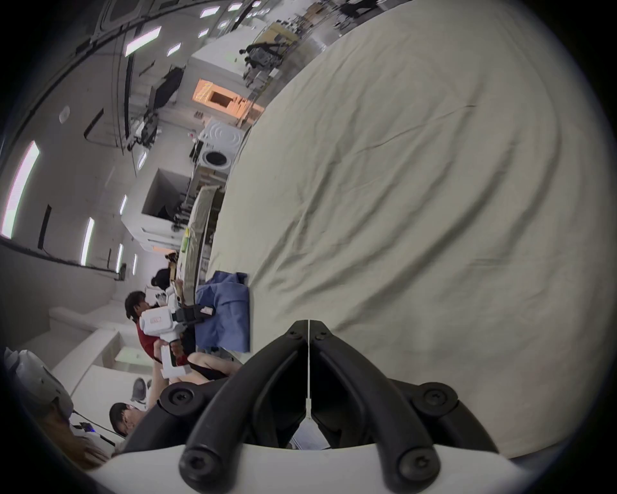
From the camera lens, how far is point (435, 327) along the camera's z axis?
0.413 ft

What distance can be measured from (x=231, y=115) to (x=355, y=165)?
28.107 ft

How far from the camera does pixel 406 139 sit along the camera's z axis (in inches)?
7.02

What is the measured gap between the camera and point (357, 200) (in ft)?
0.732

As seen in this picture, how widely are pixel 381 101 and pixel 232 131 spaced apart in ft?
9.744

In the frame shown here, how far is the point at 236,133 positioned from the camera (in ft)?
7.854

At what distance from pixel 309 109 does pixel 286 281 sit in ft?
1.417

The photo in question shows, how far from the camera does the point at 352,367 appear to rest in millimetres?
64

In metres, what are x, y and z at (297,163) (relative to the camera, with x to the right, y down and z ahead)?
(-0.022, -0.177, 0.361)

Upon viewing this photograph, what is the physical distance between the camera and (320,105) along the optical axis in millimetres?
359

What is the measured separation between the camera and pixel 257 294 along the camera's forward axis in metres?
0.368

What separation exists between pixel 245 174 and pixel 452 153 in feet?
2.390

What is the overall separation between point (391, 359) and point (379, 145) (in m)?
0.255

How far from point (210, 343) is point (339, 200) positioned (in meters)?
0.477

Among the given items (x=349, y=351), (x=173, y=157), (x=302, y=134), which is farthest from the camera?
(x=173, y=157)

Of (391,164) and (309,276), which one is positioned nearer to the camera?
(391,164)

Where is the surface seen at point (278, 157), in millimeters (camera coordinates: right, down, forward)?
(-82, -243, 455)

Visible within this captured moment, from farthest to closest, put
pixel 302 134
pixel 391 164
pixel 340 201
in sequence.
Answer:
pixel 302 134 → pixel 340 201 → pixel 391 164

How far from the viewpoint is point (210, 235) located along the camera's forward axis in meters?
1.574

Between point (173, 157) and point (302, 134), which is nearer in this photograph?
point (302, 134)

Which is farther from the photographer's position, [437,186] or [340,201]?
[340,201]

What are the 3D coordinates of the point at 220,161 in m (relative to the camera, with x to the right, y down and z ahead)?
(-1.410, -1.371, 2.511)

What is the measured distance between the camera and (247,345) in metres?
0.353
